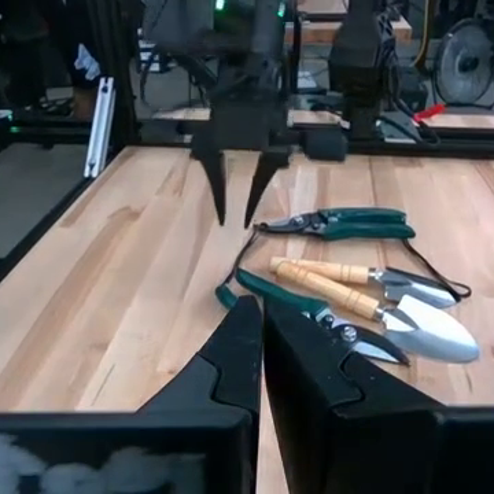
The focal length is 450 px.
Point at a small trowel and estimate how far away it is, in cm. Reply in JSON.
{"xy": [402, 283], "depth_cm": 39.8}
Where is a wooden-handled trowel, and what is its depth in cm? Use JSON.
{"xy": [424, 331], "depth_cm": 35.1}
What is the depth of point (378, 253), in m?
0.453
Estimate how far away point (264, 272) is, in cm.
43.6
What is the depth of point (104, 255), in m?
0.468
